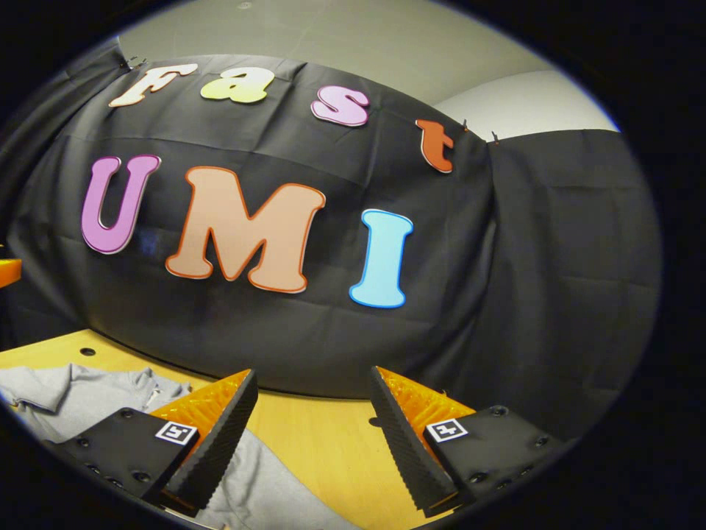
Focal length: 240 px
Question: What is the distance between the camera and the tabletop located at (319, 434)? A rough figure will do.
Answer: 41 centimeters

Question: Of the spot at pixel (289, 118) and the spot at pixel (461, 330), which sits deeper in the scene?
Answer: The spot at pixel (461, 330)

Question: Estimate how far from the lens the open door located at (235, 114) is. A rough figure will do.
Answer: No open door in view

